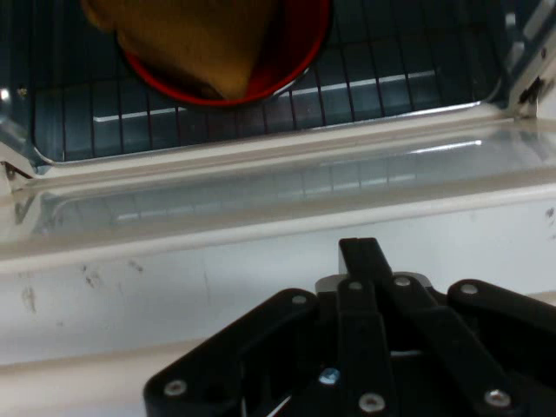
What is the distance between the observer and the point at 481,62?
44.8cm

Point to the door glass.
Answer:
(261, 196)

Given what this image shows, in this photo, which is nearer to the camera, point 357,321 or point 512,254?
point 357,321

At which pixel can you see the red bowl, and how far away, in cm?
(300,53), 44.5 cm

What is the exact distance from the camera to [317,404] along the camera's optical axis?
10.3cm

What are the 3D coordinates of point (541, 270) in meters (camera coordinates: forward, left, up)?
(0.394, -0.195, -0.047)

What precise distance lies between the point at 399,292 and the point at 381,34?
1.225ft

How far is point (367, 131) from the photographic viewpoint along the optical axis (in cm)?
41.5

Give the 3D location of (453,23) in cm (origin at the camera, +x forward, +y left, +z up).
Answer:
(46.1, -15.2, 16.1)

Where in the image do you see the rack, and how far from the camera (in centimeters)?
(392, 60), 45.7 centimeters

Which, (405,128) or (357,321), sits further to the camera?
(405,128)

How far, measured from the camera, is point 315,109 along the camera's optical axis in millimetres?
448

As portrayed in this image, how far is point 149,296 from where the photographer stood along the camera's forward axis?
0.412 meters

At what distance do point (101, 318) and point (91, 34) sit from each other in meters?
0.255

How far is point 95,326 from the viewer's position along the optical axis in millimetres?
410

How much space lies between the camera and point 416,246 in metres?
0.407

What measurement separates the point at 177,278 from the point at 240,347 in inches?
11.98

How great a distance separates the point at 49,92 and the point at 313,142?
0.233m

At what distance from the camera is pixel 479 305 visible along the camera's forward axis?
0.447ft
